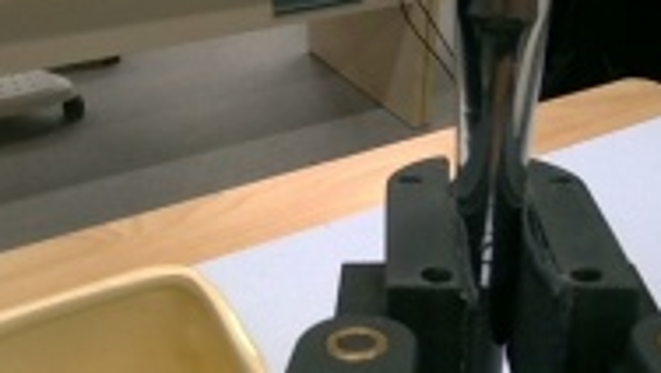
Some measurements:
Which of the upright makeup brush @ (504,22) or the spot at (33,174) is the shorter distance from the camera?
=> the upright makeup brush @ (504,22)
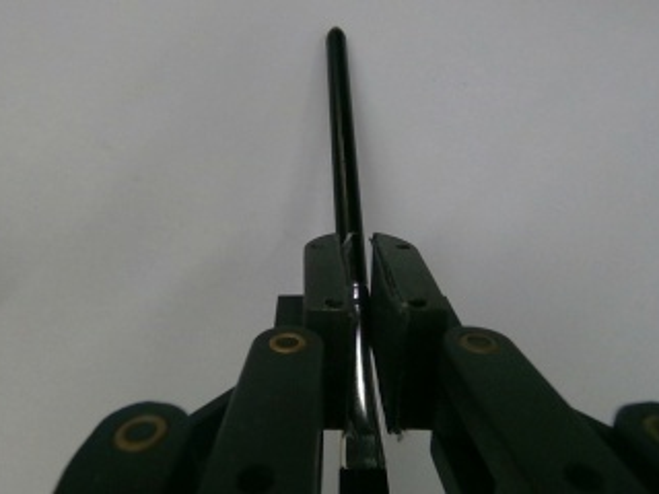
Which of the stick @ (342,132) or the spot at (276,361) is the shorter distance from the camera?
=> the spot at (276,361)
